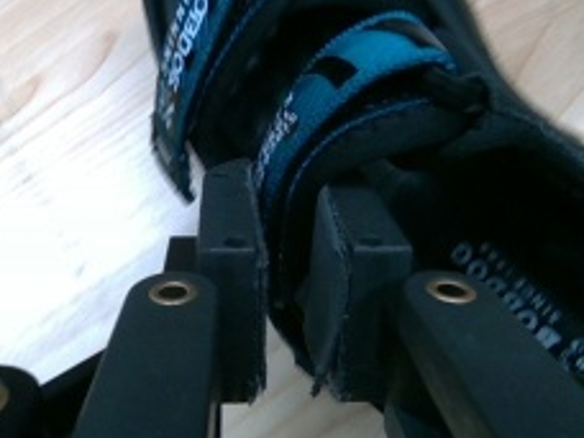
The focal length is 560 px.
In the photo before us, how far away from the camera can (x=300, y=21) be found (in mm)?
122

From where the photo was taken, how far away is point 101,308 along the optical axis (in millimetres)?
172

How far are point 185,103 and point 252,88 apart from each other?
0.02m

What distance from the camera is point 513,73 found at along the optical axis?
7.71 inches

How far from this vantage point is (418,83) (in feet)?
0.35

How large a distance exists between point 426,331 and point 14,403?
4.8 cm

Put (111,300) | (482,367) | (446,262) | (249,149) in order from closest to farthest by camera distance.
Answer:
(482,367) < (446,262) < (249,149) < (111,300)

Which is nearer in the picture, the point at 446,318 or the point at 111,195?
the point at 446,318

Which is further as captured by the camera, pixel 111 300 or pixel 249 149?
pixel 111 300

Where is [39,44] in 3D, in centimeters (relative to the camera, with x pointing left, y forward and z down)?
(9.8, 20.8, -6.8)

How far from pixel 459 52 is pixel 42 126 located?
14.7 centimetres

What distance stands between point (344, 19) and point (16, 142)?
0.13 meters

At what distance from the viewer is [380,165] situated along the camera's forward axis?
112 millimetres

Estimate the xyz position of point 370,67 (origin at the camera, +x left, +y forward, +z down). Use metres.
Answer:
(-0.014, 0.103, -0.028)

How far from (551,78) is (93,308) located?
0.557 feet

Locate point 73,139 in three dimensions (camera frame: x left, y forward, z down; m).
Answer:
(0.079, 0.193, -0.029)

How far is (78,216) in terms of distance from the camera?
183 mm

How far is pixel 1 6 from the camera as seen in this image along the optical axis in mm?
215

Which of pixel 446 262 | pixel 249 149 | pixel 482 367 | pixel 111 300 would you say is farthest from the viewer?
pixel 111 300

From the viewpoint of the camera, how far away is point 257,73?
5.01 inches

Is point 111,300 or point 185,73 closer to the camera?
point 185,73

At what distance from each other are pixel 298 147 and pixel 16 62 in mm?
154

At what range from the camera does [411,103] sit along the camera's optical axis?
105 millimetres
